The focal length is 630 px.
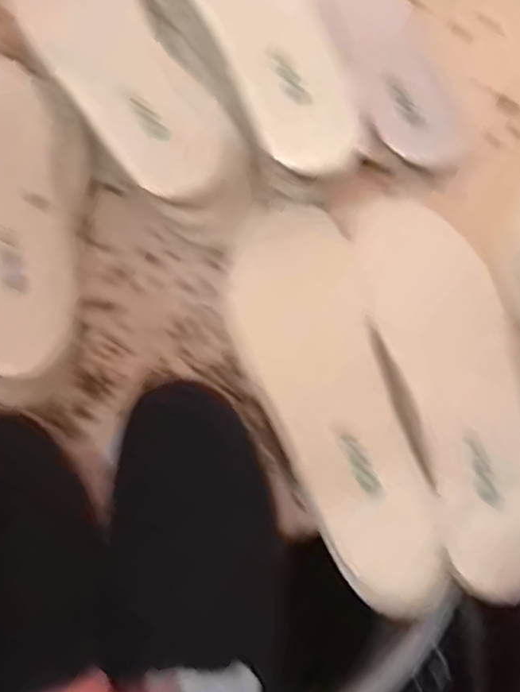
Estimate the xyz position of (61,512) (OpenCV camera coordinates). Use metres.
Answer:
(-0.131, 0.110, 0.418)

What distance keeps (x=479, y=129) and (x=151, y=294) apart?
0.271 metres

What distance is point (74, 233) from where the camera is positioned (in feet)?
1.403

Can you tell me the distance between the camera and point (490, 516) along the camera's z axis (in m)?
0.377

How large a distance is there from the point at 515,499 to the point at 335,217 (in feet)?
0.697

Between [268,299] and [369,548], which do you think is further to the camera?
[268,299]

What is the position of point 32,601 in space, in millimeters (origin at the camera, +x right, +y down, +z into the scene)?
(-149, 168, 419)

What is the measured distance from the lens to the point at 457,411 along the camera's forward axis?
1.278 ft

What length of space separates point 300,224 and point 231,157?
0.065m

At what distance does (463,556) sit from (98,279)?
0.292m

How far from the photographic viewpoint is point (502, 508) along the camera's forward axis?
1.234 ft

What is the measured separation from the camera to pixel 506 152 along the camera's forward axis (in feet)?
1.493

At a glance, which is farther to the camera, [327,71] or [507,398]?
[327,71]

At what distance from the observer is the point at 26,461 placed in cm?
39.7

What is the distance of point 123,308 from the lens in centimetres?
42.8

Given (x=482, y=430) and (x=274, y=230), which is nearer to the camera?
(x=482, y=430)

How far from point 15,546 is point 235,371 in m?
0.180

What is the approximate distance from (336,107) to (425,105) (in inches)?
2.87

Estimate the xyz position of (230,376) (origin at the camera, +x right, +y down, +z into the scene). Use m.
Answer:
(-0.020, 0.020, 0.413)

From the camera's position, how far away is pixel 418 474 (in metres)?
0.383

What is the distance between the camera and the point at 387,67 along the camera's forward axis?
1.501 ft
